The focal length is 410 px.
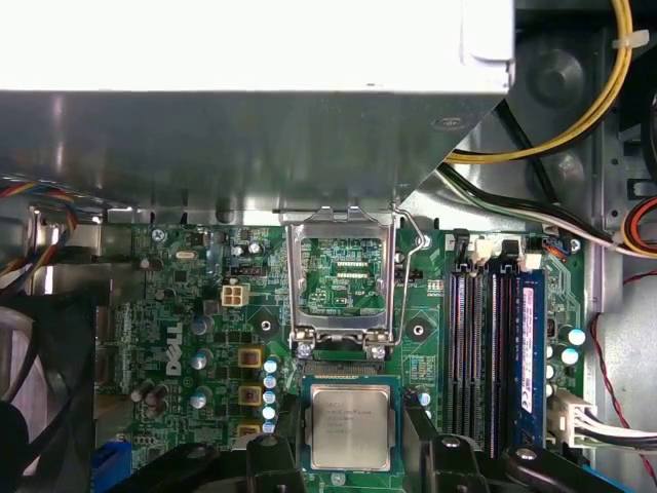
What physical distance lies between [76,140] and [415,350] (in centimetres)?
16.5

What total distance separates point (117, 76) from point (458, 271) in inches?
6.32

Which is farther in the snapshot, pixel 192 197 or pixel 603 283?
pixel 603 283

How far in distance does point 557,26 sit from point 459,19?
0.642 feet

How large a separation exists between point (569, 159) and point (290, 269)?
0.15m

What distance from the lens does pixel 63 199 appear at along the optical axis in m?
0.15

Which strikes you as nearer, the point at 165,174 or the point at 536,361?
the point at 165,174

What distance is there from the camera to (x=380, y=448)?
0.15 m

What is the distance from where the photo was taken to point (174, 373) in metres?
0.20

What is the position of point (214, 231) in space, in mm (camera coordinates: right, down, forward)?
(-57, -10, 202)

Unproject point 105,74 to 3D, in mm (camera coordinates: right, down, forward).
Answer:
(-35, -28, 62)

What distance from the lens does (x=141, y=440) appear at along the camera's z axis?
20.3cm

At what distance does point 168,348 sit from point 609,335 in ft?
0.74

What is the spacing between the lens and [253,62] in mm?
62

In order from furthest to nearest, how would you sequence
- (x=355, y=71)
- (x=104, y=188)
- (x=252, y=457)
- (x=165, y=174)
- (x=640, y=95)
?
(x=640, y=95) → (x=104, y=188) → (x=165, y=174) → (x=252, y=457) → (x=355, y=71)

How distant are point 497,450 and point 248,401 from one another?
0.399ft

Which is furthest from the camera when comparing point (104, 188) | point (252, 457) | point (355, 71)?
point (104, 188)

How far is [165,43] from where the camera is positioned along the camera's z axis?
0.204 ft

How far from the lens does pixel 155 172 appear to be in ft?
0.41

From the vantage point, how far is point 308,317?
0.650 feet

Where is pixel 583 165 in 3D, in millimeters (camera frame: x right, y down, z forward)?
(132, -45, 209)

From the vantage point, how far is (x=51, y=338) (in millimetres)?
138

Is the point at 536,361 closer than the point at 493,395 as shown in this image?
Yes
